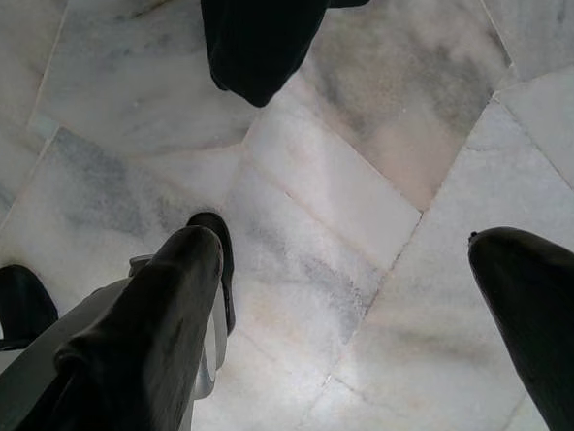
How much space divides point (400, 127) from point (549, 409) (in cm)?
60.2

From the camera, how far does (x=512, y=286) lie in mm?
82

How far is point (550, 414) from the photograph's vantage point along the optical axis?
76 mm

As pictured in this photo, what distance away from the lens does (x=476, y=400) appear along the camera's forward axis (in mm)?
690

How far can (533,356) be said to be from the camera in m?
0.078

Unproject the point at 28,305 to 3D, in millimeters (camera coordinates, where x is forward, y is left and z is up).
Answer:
(570, 379, -131)

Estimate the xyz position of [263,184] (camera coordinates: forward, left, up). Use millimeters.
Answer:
(614, 37, 48)

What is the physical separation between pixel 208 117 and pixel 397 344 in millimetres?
481

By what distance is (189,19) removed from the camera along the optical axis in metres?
0.584

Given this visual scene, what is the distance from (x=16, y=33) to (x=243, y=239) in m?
0.446

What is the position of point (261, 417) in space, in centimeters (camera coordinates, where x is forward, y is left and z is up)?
(64.7, 4.2, -33.3)

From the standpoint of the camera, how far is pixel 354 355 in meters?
0.656

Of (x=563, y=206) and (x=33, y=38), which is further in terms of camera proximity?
(x=563, y=206)

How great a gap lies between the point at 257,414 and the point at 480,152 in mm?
570

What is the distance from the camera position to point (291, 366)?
645mm

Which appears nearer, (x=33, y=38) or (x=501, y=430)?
(x=33, y=38)

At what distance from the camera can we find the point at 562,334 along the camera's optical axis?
0.069 meters

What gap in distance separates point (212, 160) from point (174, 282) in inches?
21.64

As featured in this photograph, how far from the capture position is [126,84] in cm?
58.1

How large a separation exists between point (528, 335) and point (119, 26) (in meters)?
0.654

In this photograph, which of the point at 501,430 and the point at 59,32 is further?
the point at 501,430
